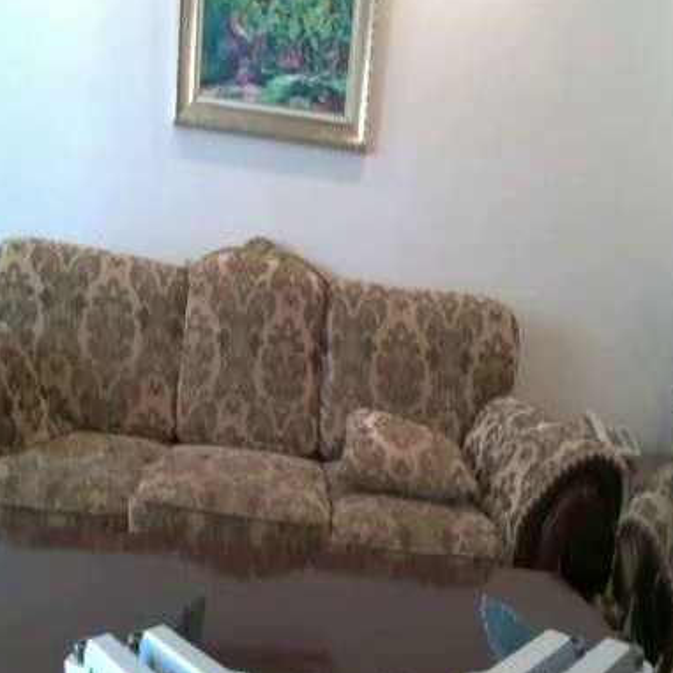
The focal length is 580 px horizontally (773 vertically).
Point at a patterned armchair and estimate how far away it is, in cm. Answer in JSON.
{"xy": [200, 385], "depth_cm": 218.1}
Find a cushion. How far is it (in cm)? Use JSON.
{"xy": [258, 299], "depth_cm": 219.8}
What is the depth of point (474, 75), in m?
2.404
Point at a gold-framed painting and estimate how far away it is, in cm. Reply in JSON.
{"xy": [274, 60], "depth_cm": 235.5}
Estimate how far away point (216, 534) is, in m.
1.580
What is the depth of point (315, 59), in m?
2.355
